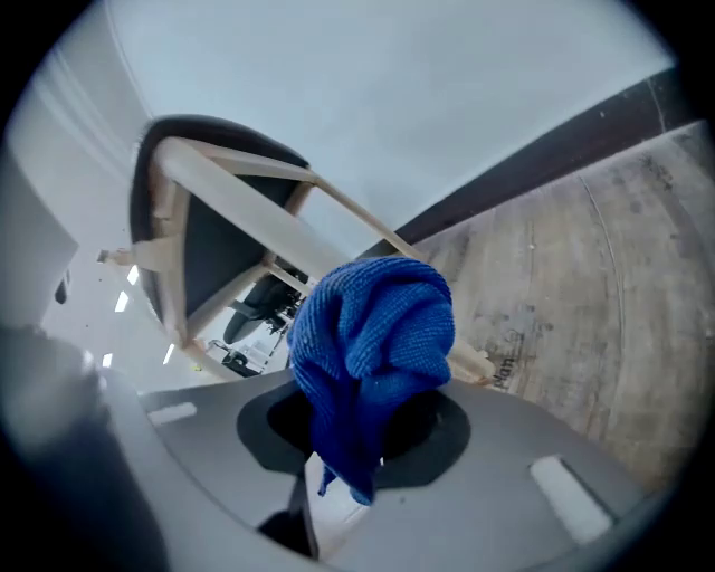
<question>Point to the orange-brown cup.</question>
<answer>Orange-brown cup not found.</answer>
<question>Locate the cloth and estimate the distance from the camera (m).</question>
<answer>(374, 330), 0.069 meters</answer>
